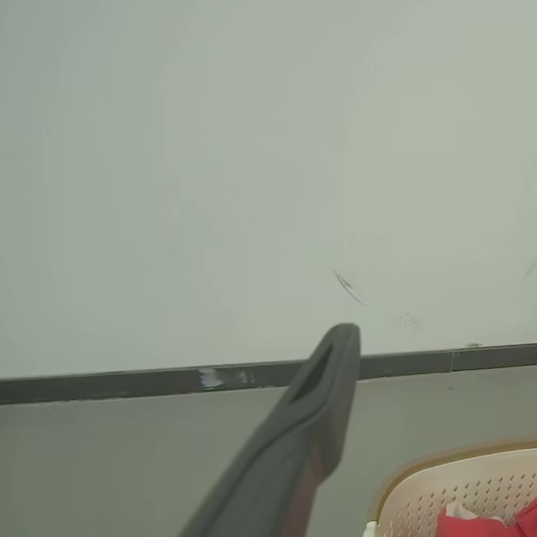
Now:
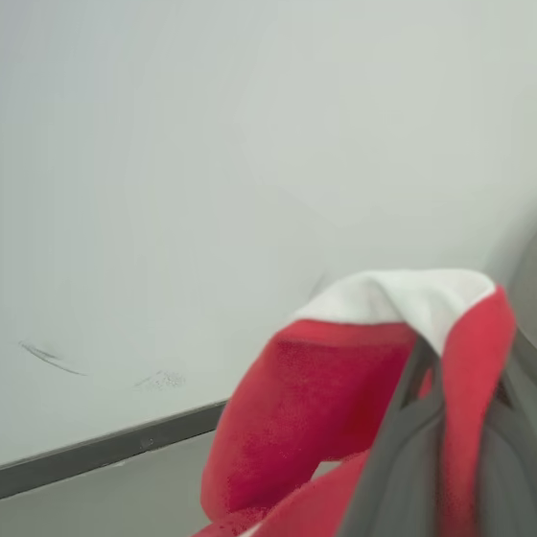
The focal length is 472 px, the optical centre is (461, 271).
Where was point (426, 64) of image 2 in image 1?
out of view
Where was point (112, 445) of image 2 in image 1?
[365, 364]
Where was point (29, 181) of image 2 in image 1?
[369, 156]
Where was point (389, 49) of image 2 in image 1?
out of view
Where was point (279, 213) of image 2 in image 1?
[517, 199]
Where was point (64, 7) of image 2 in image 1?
[416, 42]
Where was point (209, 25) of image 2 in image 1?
[499, 54]
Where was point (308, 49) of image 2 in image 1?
out of view
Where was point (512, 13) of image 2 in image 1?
out of view
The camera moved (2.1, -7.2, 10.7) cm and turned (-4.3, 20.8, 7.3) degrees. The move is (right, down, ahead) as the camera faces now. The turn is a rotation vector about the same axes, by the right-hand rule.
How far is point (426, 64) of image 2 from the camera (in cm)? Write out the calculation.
Same point in image 1: out of view, so can't triangulate
Depth by eye ≈ 44.5 cm
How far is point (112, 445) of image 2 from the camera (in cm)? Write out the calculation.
Same point in image 1: (365, 364)
Lens distortion: too large to triangulate
Depth by eye ≈ 50.8 cm
